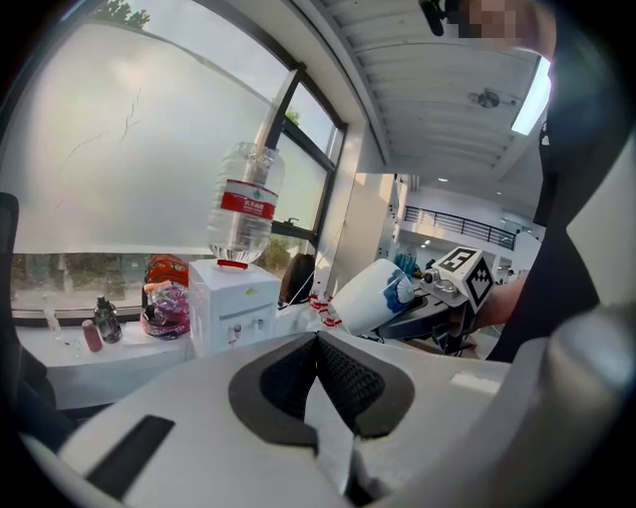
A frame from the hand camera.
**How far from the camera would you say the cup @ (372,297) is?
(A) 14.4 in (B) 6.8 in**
(B) 6.8 in

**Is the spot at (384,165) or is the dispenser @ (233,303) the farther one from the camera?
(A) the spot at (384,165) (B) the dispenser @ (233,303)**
(A) the spot at (384,165)

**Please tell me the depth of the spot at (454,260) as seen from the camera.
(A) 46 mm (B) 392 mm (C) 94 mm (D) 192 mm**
(D) 192 mm

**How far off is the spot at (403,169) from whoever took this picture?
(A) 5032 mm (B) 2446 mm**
(B) 2446 mm

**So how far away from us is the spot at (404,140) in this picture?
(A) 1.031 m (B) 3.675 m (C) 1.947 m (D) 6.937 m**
(C) 1.947 m

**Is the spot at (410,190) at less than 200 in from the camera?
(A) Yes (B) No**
(B) No

